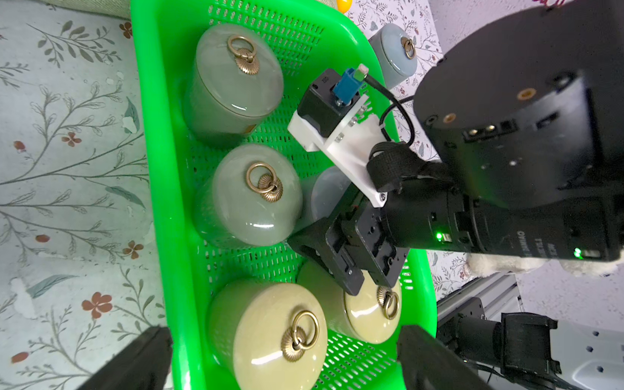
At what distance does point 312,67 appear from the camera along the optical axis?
0.327 metres

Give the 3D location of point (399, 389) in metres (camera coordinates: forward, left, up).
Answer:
(0.247, -0.082, -0.173)

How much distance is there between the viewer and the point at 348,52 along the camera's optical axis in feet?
0.998

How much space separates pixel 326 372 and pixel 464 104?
0.251 meters

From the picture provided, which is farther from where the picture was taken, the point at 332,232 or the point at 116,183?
the point at 116,183

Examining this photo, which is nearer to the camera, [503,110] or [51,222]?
[503,110]

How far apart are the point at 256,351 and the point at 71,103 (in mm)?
246

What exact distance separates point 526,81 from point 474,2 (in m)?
0.819

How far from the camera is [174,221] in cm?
15.1

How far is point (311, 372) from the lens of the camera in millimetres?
180

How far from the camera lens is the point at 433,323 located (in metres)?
0.287

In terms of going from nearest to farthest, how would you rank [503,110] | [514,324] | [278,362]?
[503,110] < [278,362] < [514,324]

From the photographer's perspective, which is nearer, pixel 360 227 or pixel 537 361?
pixel 360 227

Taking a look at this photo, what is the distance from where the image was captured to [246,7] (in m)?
0.233

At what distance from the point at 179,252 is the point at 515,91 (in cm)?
17.5

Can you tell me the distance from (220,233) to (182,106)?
142 millimetres

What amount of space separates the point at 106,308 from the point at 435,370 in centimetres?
23.7

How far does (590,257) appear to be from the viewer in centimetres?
11.9

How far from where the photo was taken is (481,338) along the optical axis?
1.420 ft

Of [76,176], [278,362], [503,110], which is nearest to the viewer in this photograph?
[503,110]

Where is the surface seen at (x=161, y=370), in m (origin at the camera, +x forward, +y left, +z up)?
(0.083, 0.052, -0.056)

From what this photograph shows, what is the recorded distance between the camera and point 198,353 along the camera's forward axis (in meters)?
0.144

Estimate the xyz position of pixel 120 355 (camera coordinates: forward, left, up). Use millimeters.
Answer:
(71, 57, -45)
